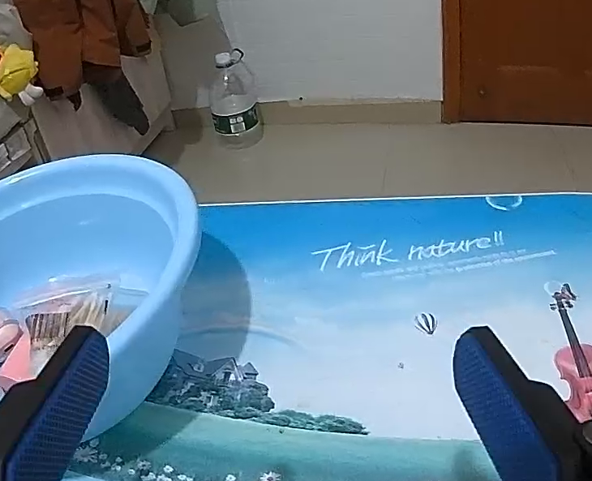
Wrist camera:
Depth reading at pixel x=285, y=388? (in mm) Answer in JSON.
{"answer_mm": 304}
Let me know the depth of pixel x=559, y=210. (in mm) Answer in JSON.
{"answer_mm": 403}
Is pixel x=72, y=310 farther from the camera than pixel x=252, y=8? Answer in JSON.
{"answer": false}
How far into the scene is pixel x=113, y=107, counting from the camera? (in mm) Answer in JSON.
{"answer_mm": 1367}
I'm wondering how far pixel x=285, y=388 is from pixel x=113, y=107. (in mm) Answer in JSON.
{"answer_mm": 1285}
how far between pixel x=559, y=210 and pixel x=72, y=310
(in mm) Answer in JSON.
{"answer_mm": 402}
